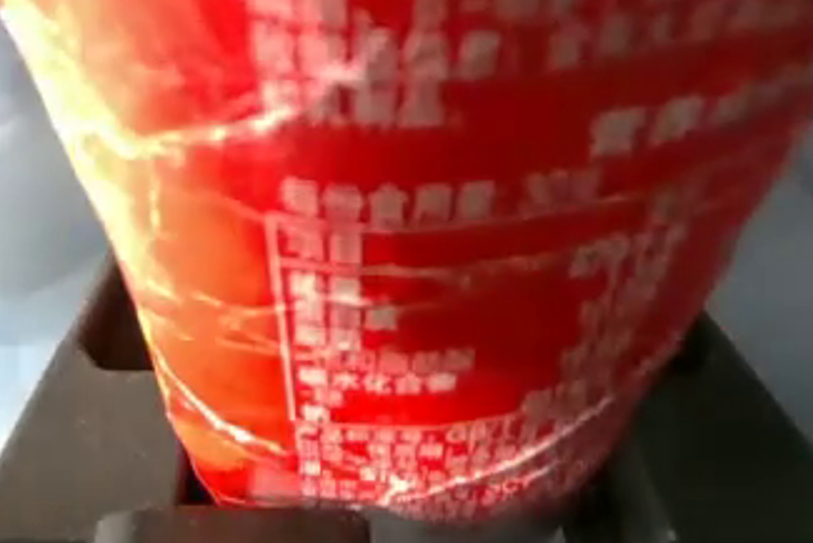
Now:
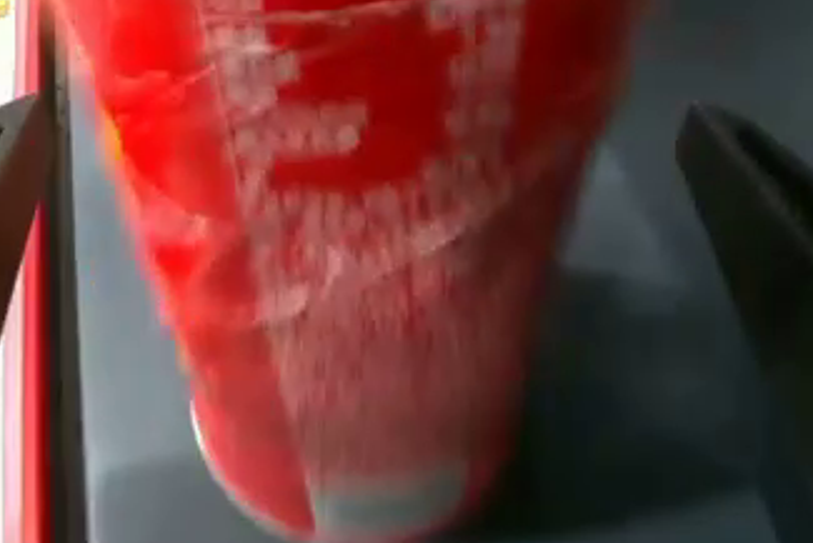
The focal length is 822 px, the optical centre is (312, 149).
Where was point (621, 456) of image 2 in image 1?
out of view
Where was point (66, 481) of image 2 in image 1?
out of view
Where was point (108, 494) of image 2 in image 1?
out of view
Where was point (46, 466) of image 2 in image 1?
out of view
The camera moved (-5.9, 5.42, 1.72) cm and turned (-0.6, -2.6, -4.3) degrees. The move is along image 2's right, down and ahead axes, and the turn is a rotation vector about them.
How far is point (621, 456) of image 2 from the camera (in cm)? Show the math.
In image 1: out of view, so can't triangulate
Depth ~ 17.2 cm
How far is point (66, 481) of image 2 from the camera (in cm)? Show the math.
In image 1: out of view, so can't triangulate
Depth ~ 17.1 cm
